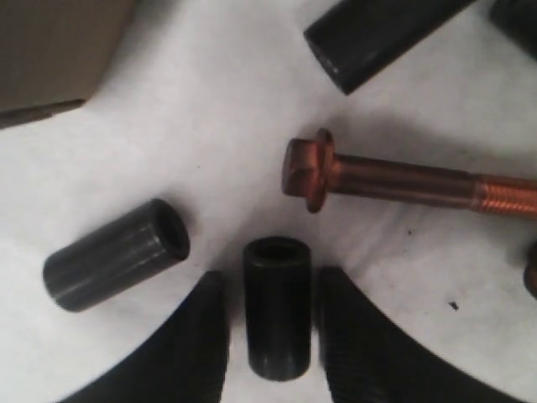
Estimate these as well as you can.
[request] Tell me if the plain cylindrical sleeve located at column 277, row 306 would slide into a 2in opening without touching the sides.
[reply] Yes.
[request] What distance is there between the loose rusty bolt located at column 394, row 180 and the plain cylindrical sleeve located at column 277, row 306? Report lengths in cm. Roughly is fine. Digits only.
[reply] 4
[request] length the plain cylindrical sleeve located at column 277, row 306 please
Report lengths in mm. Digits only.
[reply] 37
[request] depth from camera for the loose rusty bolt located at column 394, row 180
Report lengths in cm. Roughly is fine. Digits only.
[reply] 10
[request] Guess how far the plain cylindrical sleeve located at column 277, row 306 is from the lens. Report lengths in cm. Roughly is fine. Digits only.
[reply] 11
